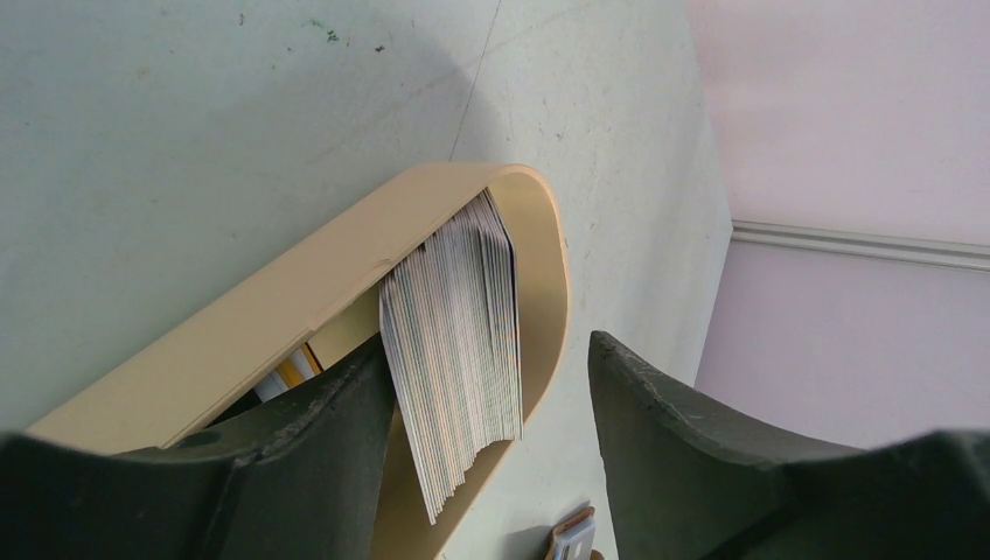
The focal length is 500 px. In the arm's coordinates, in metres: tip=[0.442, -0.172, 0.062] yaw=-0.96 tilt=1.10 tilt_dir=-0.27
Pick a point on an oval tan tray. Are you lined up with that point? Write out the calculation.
Oval tan tray: pixel (304, 300)
Going straight down, the gripper lands at: (473, 336)
Offset right in the image ≈ -0.048 m
Offset up in the image ≈ 0.022 m
Image right, in the arm's axes = (cos(yaw), sin(yaw)) = (cos(-0.96), sin(-0.96)) = (0.574, -0.819)
Image up, in the arm's axes = (-sin(yaw), cos(yaw)) = (0.819, 0.574)
Move = offset right * image right + offset up * image up = -0.048 * (0.574, -0.819) + 0.022 * (0.819, 0.574) = (-0.010, 0.052) m
New position = tip + move = (0.442, -0.172) + (-0.010, 0.052) = (0.432, -0.120) m
Distance to move = sqrt((-0.010)^2 + 0.052^2) = 0.053 m
Lined up (within 0.02 m)? 0.053 >= 0.02, so no
